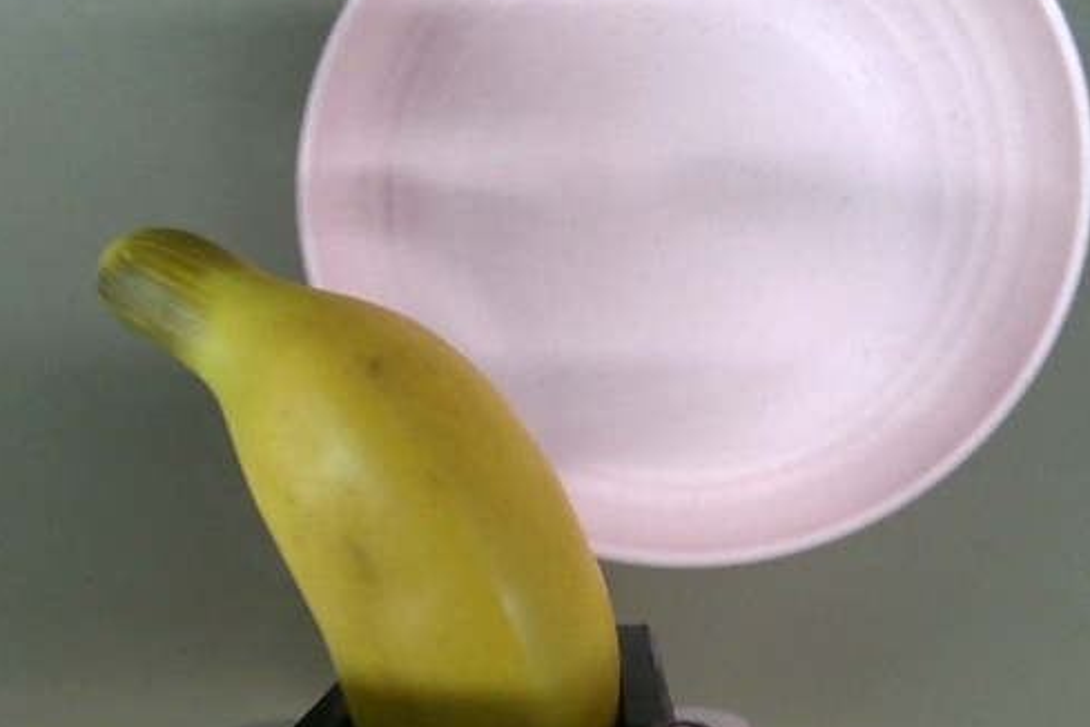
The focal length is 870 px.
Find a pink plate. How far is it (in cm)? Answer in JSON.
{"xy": [698, 117], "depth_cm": 22.3}
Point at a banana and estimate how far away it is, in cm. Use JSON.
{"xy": [415, 511], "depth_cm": 11.0}
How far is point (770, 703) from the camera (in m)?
0.309
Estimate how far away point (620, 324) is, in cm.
24.7
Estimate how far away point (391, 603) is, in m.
0.112
